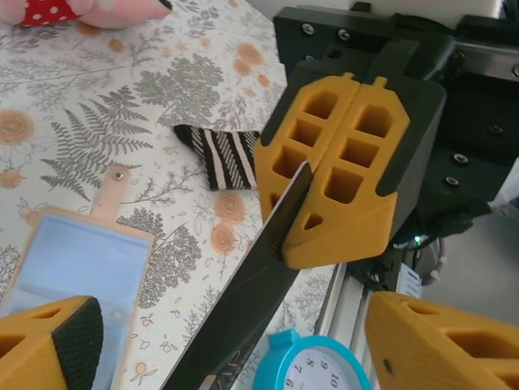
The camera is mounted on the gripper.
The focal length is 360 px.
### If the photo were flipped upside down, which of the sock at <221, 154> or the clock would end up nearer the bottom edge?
the sock

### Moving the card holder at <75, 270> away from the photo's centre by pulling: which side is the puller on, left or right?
left

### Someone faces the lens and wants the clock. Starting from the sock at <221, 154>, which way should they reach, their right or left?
left

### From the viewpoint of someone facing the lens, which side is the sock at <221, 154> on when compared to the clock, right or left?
right

